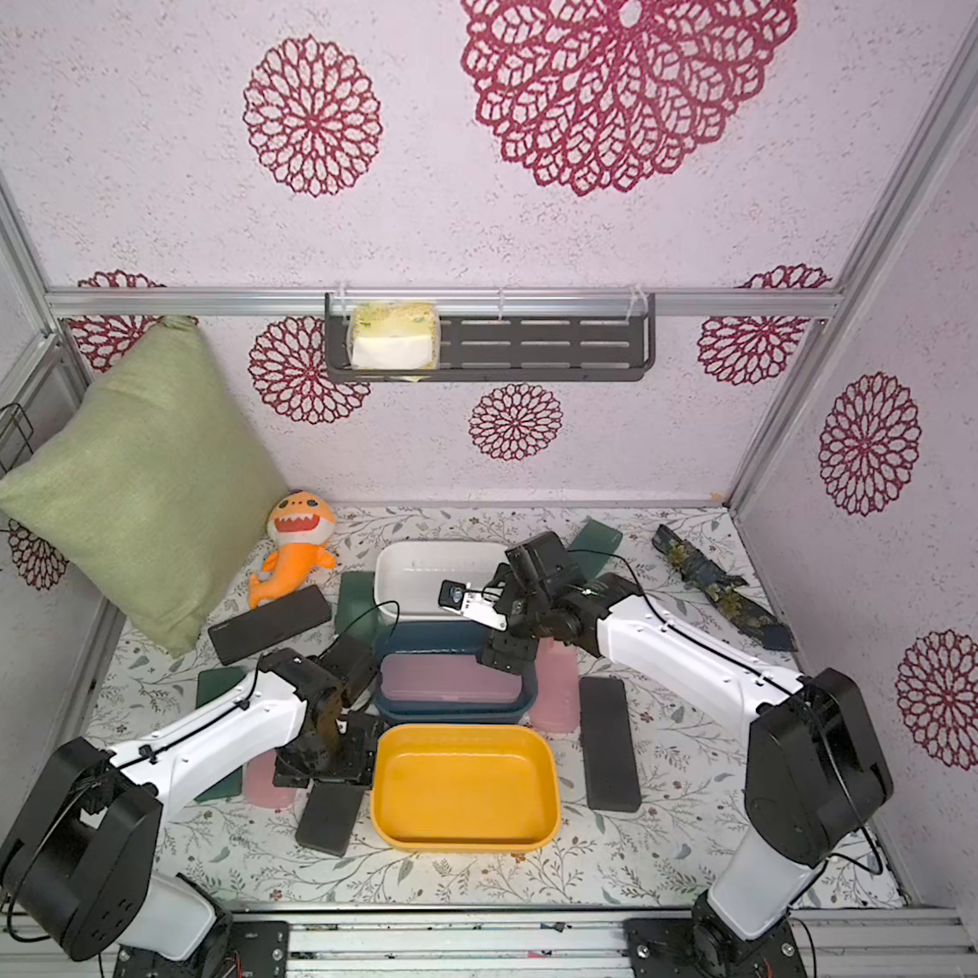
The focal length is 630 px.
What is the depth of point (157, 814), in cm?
43.4
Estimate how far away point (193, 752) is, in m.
0.497
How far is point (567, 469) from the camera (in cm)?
123.5
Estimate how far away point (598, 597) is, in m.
0.645
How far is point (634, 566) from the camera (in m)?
1.149
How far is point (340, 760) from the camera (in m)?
0.747
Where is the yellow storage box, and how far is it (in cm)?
(496, 785), 87.8 cm
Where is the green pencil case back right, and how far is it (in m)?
(592, 546), 1.178 m
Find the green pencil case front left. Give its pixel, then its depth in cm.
(210, 684), 98.2 cm
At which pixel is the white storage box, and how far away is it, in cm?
(408, 570), 112.6 cm
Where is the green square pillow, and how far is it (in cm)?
(149, 475), 59.3 cm
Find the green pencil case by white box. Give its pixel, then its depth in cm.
(357, 610), 106.4 cm
